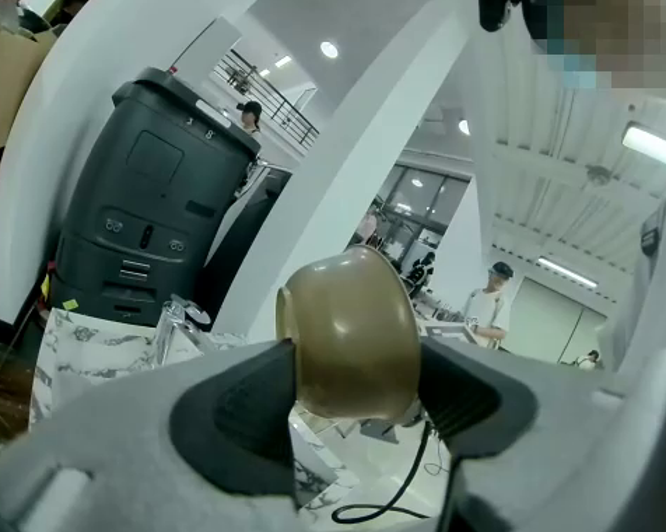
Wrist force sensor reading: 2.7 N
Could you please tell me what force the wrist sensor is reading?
The wrist force sensor is reading 2.7 N.

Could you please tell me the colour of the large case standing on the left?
The large case on the left is dark grey, nearly black.

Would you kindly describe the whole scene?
A gripper holds a shiny rounded object between its two jaws in a room with white walls and ceiling lights. A large hard case stands on the left near a marble-patterned surface, and a few people are visible in the background. The view is tilted and distorted by a wide-angle lens.

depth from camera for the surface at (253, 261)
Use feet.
2.4 ft

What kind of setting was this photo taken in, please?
A bright indoor workspace.

